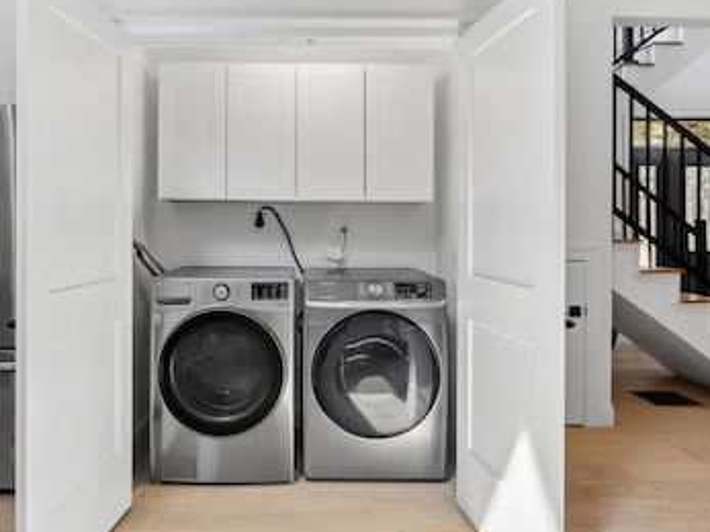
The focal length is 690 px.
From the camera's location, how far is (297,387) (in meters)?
3.26

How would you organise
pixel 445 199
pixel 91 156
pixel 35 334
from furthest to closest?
pixel 445 199
pixel 91 156
pixel 35 334

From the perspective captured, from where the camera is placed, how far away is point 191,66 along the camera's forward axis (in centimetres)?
332

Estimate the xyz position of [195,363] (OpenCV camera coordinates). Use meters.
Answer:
(-0.71, 0.43, 3.06)

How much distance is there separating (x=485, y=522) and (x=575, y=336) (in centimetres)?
172

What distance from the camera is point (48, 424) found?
201cm

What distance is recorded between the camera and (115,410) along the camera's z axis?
2.62 m

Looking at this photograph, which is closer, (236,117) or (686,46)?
(236,117)

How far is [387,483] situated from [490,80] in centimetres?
181

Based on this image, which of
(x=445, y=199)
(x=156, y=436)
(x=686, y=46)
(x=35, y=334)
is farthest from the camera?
(x=686, y=46)

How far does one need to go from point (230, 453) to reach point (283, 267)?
1105 mm

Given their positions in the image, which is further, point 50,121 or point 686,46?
point 686,46

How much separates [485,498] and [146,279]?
6.54ft

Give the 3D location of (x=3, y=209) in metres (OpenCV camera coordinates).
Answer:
(-1.49, -0.24, 2.81)

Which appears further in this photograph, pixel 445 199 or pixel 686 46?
pixel 686 46

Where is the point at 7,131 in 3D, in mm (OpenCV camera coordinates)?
(-1468, -565, 2787)

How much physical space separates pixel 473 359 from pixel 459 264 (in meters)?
0.38

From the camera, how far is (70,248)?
2.15 metres

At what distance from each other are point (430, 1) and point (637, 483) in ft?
7.68

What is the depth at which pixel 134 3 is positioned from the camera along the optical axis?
2.99 metres

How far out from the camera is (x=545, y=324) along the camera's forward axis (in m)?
2.09

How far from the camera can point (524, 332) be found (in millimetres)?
2249

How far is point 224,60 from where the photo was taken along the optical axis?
370 centimetres
